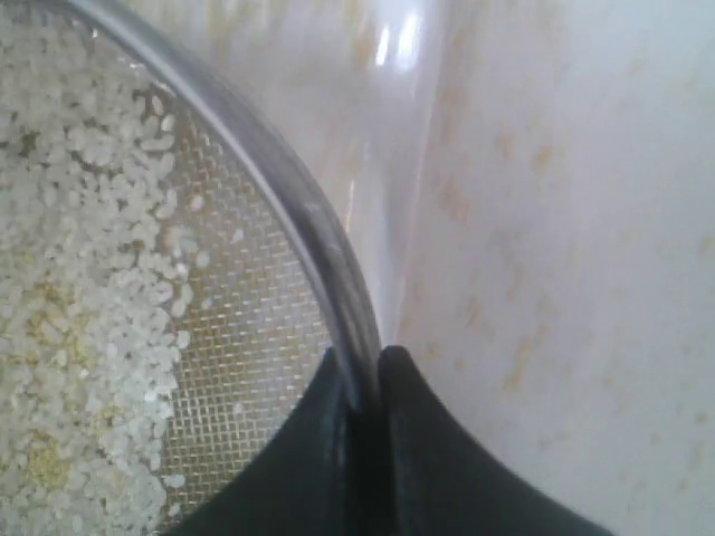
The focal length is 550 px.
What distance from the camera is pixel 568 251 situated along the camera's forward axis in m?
0.147

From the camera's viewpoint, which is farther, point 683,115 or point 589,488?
point 589,488

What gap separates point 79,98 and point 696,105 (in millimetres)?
151

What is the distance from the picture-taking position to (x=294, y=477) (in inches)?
2.83

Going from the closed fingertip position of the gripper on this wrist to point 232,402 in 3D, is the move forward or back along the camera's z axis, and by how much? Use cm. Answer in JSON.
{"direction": "forward", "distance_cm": 2.8}

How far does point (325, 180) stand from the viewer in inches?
6.02

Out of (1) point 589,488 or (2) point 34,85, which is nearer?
(2) point 34,85

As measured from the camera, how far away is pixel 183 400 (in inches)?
5.95

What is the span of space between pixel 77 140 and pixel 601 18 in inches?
5.22

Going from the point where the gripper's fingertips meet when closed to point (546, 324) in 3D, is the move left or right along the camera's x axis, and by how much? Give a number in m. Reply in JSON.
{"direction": "right", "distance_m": 0.051}

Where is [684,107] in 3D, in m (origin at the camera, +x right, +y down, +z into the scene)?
(0.080, -0.034, 0.136)

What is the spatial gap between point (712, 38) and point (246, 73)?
11.6 cm

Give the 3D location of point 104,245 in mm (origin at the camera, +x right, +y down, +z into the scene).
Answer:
(-66, 0, 145)

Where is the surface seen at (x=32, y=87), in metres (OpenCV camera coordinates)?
(-0.079, -0.039, 0.136)

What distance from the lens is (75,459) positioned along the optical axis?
0.156 m

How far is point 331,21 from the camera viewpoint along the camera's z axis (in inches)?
5.64

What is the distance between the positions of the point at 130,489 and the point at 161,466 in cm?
1.1

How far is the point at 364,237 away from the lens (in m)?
0.154

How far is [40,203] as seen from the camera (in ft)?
0.471

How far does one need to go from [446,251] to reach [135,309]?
0.281 feet

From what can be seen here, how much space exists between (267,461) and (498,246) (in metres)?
0.094

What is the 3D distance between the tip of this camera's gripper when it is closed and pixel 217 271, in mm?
52

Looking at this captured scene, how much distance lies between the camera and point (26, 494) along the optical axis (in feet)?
0.515

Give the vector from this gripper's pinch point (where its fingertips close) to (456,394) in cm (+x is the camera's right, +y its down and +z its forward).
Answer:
(2.7, 0.9, 3.9)
